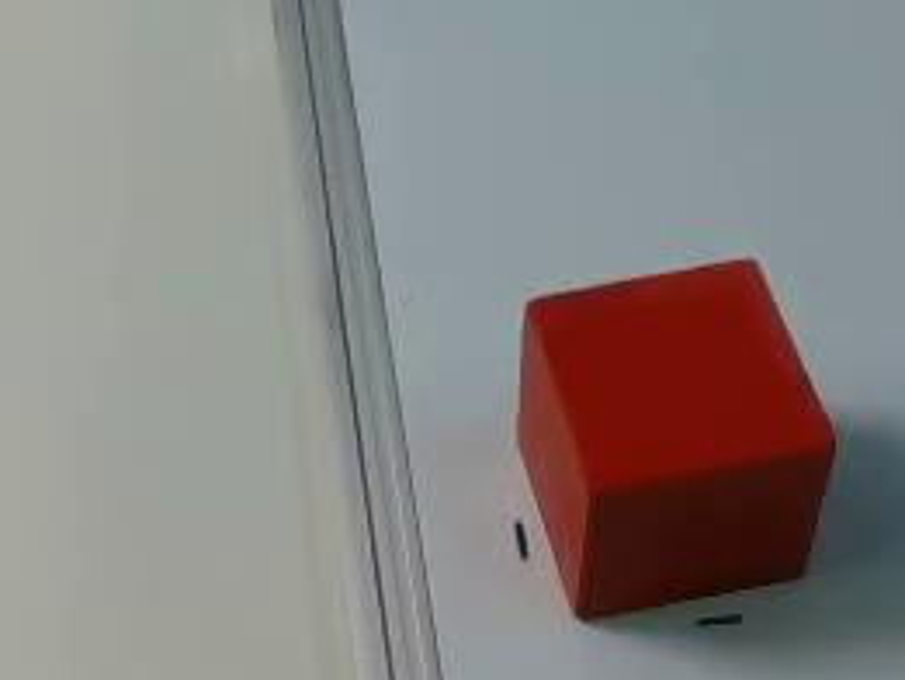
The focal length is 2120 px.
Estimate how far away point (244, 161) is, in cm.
53.2
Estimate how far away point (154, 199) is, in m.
0.52
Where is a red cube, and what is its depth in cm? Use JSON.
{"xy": [674, 435], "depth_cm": 40.4}
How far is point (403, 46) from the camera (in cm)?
55.6
